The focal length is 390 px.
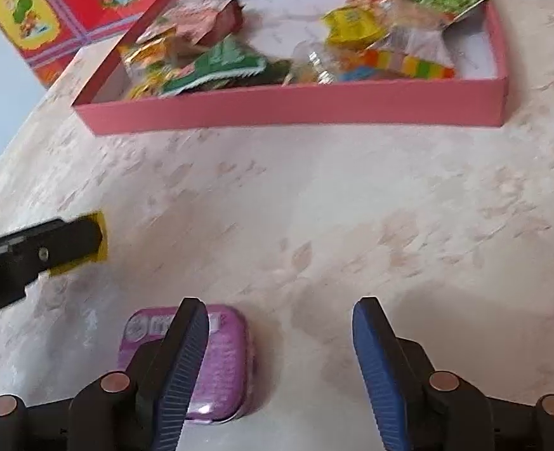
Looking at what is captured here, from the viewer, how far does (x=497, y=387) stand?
0.383 ft

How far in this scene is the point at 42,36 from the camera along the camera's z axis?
0.40m

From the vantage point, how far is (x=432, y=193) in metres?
0.17

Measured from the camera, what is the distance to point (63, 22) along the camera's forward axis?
0.38 metres

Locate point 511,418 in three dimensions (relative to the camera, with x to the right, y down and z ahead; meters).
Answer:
(0.050, 0.042, 0.065)

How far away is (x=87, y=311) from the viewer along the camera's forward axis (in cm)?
19.0

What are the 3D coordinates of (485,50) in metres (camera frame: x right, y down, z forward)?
(0.129, -0.107, 0.199)

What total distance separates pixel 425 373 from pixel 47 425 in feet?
0.28

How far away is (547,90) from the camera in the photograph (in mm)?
172

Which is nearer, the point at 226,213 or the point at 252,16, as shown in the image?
the point at 226,213

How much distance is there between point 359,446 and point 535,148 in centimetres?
15.6

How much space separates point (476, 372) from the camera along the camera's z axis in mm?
122

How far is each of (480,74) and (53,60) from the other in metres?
0.51

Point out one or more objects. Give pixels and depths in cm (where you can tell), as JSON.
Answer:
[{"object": "purple tin", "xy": [212, 365]}, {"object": "pink box", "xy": [295, 108], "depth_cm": 19.9}, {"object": "yellow snack", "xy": [101, 237], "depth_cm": 18.1}, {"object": "round table", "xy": [409, 225], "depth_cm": 16.1}]

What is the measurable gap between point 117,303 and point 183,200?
6.6 cm

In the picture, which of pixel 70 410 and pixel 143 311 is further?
pixel 143 311

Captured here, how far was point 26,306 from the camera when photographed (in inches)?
8.13

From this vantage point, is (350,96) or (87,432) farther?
(350,96)
